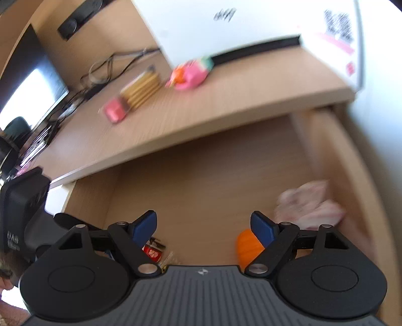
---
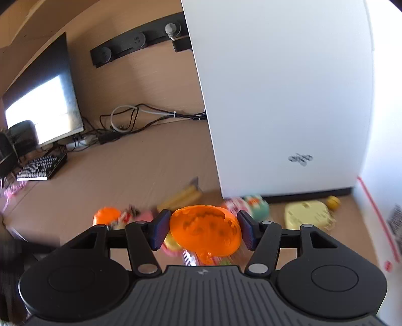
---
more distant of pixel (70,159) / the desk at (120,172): Pixel (70,159).
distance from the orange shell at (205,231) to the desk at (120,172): 0.395 m.
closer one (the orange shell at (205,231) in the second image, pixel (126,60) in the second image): The orange shell at (205,231) in the second image.
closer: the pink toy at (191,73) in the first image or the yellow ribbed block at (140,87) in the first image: The pink toy.
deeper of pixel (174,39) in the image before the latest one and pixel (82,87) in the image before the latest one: Pixel (82,87) in the image before the latest one.
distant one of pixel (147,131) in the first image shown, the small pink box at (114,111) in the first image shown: The small pink box at (114,111) in the first image shown.
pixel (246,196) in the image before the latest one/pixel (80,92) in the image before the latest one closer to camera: Pixel (246,196) in the image before the latest one.
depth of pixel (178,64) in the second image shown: 0.544 m.
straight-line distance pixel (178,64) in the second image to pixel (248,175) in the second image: 0.489 m.
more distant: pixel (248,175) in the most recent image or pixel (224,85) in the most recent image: Pixel (248,175) in the most recent image.
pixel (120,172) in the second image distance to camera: 0.449 m.
